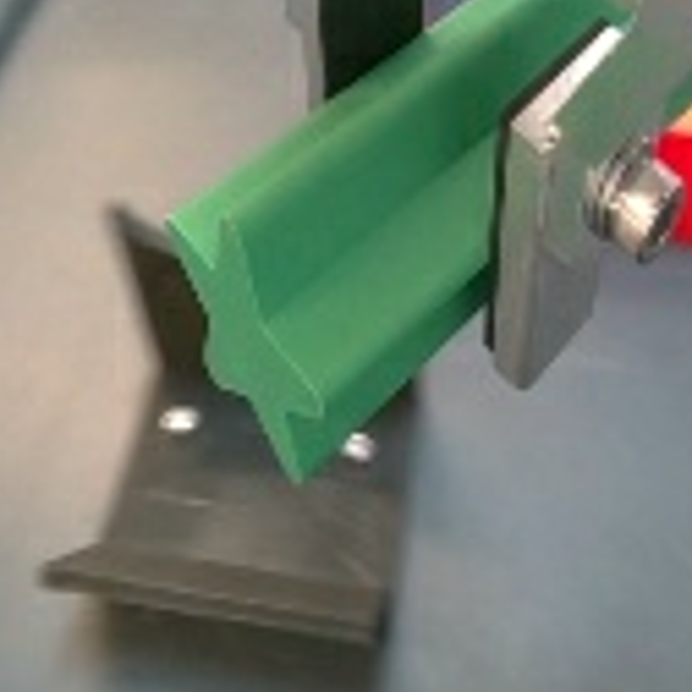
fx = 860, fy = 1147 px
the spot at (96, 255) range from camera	43.8 centimetres
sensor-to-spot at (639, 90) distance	9.9 centimetres
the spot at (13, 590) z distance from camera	34.5 centimetres
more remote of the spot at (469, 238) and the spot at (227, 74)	The spot at (227, 74)
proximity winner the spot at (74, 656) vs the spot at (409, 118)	The spot at (409, 118)
